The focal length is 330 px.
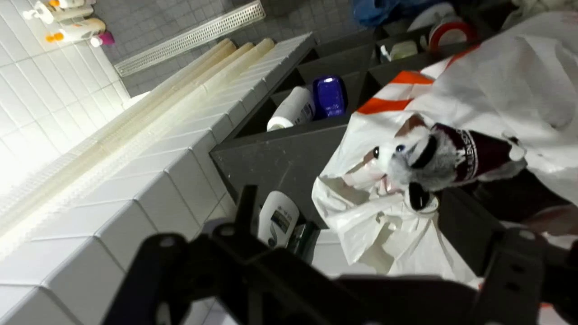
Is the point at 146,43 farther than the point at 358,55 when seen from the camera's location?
Yes

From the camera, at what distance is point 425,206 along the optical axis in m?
0.319

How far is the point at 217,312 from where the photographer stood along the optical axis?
571 mm

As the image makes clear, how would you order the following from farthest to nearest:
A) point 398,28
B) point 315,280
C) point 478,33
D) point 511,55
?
point 398,28, point 478,33, point 511,55, point 315,280

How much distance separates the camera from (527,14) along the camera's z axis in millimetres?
802

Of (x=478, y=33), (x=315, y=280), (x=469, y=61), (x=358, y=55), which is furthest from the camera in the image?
(x=358, y=55)

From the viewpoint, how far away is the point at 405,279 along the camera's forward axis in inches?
3.74

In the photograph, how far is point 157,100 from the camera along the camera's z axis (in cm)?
95.8

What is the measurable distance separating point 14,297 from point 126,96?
5.502 feet

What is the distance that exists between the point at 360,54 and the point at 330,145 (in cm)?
56.5

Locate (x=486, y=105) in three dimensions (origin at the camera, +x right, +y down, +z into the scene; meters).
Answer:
(0.162, -0.047, 0.273)

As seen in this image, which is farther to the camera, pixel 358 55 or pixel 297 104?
pixel 358 55

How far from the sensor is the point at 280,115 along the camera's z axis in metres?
0.696

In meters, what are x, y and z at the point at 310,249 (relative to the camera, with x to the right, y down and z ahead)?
(0.039, 0.162, 0.613)

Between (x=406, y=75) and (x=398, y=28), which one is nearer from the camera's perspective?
(x=406, y=75)

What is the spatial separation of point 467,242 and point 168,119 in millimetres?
746

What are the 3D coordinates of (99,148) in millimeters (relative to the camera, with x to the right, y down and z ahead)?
(-416, -31, 726)

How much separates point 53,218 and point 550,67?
634 mm

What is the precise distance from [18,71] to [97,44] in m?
0.387

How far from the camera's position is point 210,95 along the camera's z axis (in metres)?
0.920

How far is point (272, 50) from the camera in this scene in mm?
1314

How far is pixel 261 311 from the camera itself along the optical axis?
9.7 centimetres

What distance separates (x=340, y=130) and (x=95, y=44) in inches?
63.18
